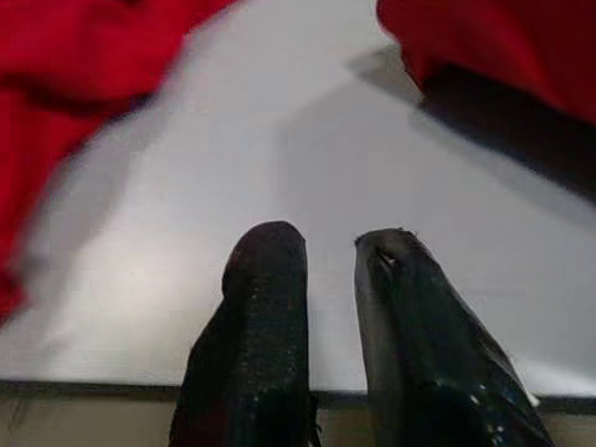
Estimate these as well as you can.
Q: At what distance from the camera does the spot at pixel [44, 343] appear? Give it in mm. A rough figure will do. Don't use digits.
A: One hundred eighty-nine millimetres
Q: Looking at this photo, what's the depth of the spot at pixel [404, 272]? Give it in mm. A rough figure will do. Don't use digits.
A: Seventy-four millimetres
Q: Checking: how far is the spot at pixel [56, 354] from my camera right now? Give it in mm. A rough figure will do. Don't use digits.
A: One hundred eighty-six millimetres
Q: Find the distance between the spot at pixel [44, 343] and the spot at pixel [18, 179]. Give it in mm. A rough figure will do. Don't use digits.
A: Sixty-five millimetres
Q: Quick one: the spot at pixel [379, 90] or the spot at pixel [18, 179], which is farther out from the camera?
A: The spot at pixel [379, 90]
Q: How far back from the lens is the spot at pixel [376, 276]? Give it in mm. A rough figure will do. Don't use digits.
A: Seventy-six millimetres
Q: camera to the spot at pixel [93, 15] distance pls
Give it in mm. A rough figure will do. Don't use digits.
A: Two hundred sixty-one millimetres
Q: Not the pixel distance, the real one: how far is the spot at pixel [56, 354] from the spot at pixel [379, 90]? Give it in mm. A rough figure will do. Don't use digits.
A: Two hundred twelve millimetres
